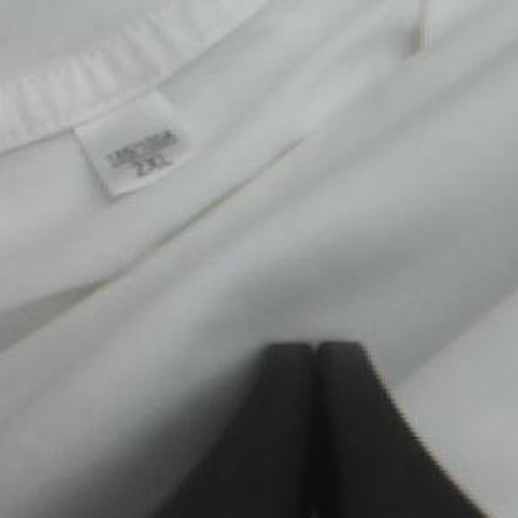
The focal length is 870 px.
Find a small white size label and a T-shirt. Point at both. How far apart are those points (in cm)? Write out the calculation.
Small white size label: at (137, 140), depth ~ 13.5 cm
T-shirt: at (490, 91), depth ~ 14.5 cm
Offset in the image plane ~ 5.7 cm
Depth offset = 14.5 - 13.5 = 1.0 cm
Total distance = sqrt(offset in the image plane**2 + depth offset**2) = sqrt(5.7**2 + 1.0**2) = 5.8 cm
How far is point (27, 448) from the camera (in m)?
0.12
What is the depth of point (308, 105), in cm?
14.4
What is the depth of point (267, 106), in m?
0.14
